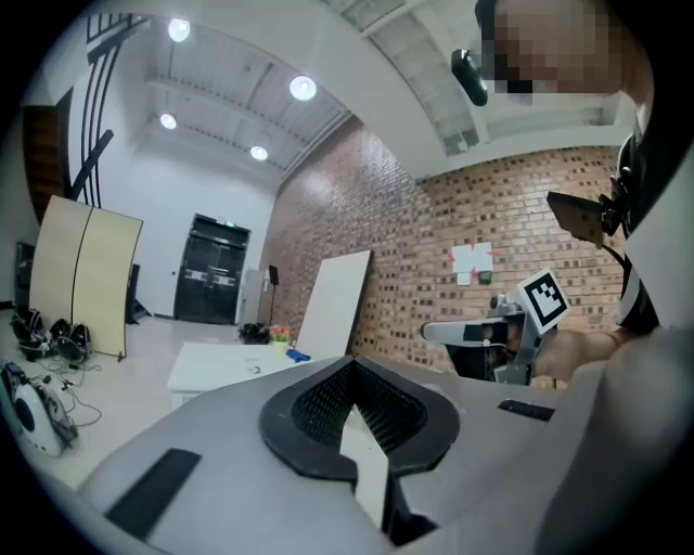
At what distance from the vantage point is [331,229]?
2.503m

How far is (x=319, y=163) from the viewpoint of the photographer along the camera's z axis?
3.529 metres

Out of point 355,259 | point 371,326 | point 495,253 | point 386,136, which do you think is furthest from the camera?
point 355,259

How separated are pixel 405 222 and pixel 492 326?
1.604 m

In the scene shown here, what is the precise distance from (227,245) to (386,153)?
5.396 metres

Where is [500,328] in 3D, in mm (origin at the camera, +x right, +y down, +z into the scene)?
(181, 64, 153)

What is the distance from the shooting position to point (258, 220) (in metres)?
5.387

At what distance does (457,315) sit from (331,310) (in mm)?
1245

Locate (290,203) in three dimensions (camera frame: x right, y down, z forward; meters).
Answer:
(-1.736, -2.081, 4.297)

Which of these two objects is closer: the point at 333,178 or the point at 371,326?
the point at 371,326

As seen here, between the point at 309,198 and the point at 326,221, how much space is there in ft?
3.960

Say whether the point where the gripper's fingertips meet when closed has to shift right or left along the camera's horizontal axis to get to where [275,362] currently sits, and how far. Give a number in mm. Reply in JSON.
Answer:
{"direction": "left", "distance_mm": 470}

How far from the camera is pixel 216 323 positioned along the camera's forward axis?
4.297 m

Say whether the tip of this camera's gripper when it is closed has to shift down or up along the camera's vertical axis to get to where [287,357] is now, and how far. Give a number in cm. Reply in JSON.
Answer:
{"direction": "down", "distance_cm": 50.4}

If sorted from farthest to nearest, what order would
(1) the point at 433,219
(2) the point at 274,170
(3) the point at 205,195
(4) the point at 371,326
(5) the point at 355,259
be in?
(2) the point at 274,170 > (3) the point at 205,195 > (5) the point at 355,259 > (4) the point at 371,326 > (1) the point at 433,219

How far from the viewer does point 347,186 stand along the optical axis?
2445mm

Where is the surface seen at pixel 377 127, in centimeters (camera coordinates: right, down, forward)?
(21.7, -120.6, 105.0)

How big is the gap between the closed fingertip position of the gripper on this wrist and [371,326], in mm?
1616

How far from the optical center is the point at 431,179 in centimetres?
144.3

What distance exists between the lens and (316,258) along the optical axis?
104.35 inches

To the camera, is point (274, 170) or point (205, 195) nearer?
point (205, 195)

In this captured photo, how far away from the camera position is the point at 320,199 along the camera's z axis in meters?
2.999

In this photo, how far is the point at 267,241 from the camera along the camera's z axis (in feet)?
17.094

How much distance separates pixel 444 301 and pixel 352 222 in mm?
1528

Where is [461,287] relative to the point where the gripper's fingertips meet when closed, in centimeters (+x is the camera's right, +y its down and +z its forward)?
(83.8, 3.7, 101.1)

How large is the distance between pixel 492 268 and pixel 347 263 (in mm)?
1446
